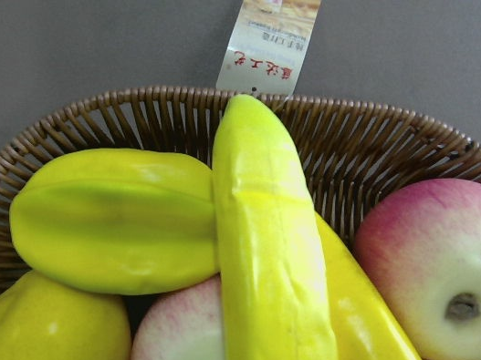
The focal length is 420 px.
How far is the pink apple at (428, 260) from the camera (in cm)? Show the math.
Actual size ≈ 7.7 cm
Endpoints: (428, 180), (428, 358)
Size in the image = 358 - 180 = 178 px
Distance = focal length · actual size / size in the image = 420 · 7.7 / 178 = 18.2 cm
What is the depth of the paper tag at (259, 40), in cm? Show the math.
Actual size ≈ 4.2 cm
Endpoints: (232, 33), (305, 54)
Size in the image = √((305 - 232)² + (54 - 33)²) = 76 px
Distance = focal length · actual size / size in the image = 420 · 4.2 / 76 = 23.2 cm
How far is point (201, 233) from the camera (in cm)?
18.1
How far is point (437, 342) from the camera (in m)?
0.170
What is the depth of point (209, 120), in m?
0.209
